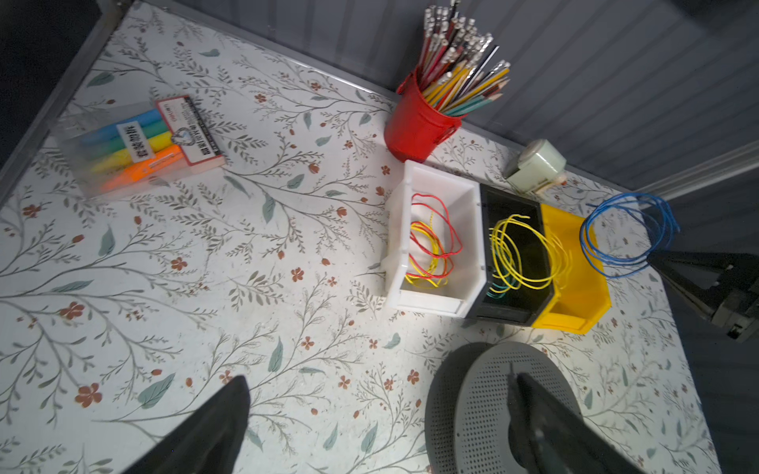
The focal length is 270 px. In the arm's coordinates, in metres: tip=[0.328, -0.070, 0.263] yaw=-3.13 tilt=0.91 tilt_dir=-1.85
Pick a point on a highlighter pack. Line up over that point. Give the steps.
Highlighter pack: pixel (135, 147)
Spot straight below the gripper: (303, 366)
Error right in the picture ≈ -0.208 m
Error up in the picture ≈ 0.218 m
Picture right, in the arm's axes = (cos(yaw), sin(yaw)) = (cos(-3.13), sin(-3.13)) = (-1.000, -0.012)
Picture up, in the arm's axes = (-sin(yaw), cos(yaw)) = (0.012, -1.000)
Move = error right × picture right + error up × picture up = -0.208 × (-1.000, -0.012) + 0.218 × (0.012, -1.000) = (0.211, -0.216) m
New position = tip + move = (0.328, -0.070) + (0.211, -0.216) = (0.539, -0.286) m
Distance to move = √(0.211² + (-0.216)²) = 0.302 m
Lined up already (within 0.02 m)? 0.302 ≥ 0.02, so no
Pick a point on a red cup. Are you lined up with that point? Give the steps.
Red cup: pixel (417, 129)
Spot straight below the gripper: (303, 366)
Error right in the picture ≈ 0.126 m
Error up in the picture ≈ 0.298 m
Picture right, in the arm's axes = (cos(yaw), sin(yaw)) = (cos(-3.13), sin(-3.13)) = (-1.000, -0.012)
Picture up, in the arm's axes = (-sin(yaw), cos(yaw)) = (0.012, -1.000)
Move = error right × picture right + error up × picture up = 0.126 × (-1.000, -0.012) + 0.298 × (0.012, -1.000) = (-0.122, -0.300) m
New position = tip + move = (0.328, -0.070) + (-0.122, -0.300) = (0.206, -0.370) m
Distance to move = √((-0.122)² + (-0.300)²) = 0.324 m
Lined up (within 0.02 m)? 0.324 ≥ 0.02, so no
